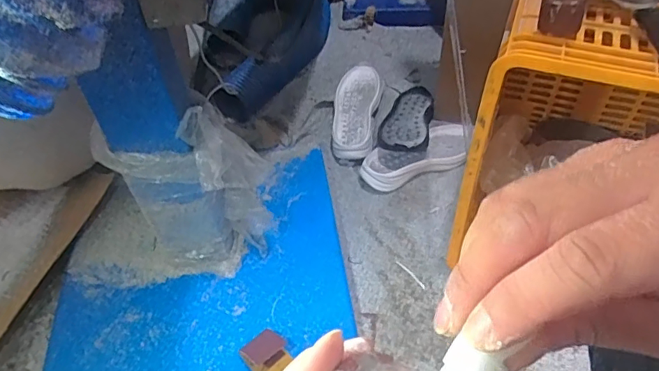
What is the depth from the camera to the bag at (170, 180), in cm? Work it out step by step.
Edge pixels: (96, 161), (267, 161)
True span across the line of sight ≈ 27.1 cm
Span in pixels = 267 - 96 = 171 px
Focal length ≈ 510 px
Distance from the camera = focal length · true span / span in pixels = 510 · 27.1 / 171 = 80.8 cm
